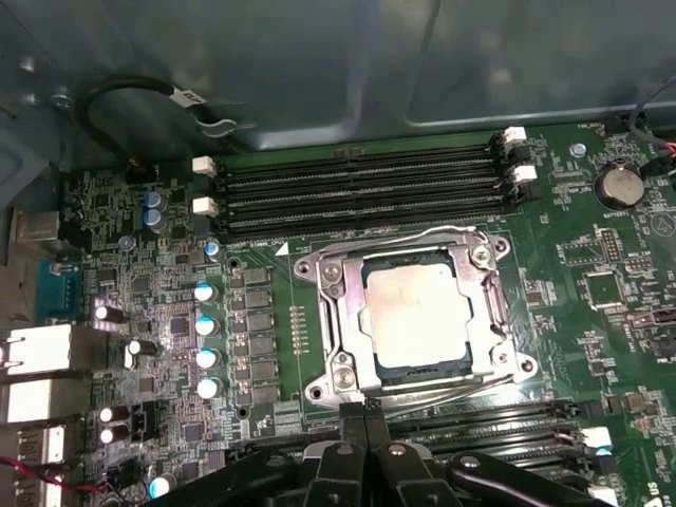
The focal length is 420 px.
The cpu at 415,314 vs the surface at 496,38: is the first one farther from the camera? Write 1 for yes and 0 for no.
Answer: 1
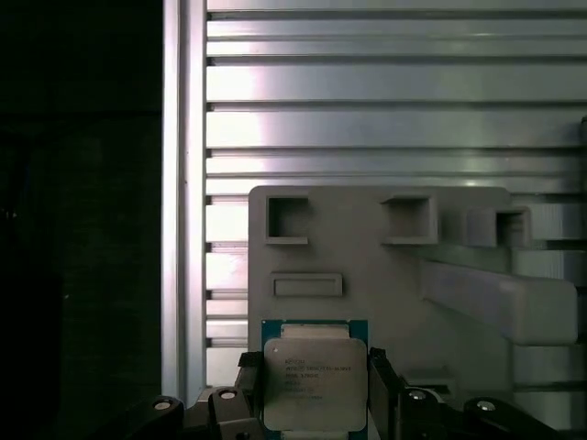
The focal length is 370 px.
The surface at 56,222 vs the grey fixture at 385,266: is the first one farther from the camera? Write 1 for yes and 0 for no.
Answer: 1
